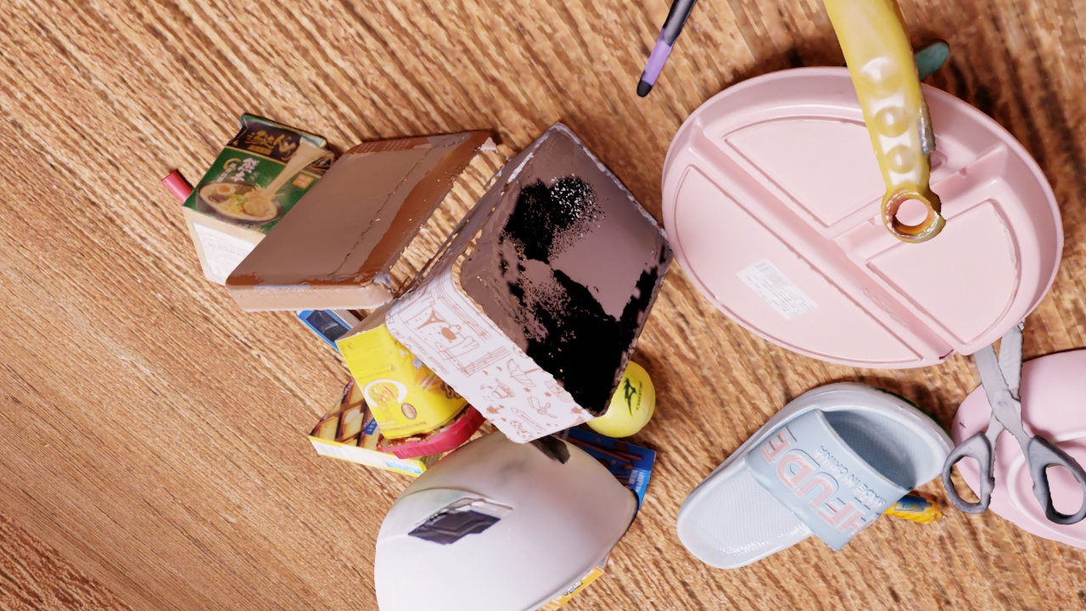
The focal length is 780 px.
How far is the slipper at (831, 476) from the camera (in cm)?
60.9
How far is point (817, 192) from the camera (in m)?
0.453
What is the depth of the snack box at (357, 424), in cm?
80.7
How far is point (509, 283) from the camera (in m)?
0.448
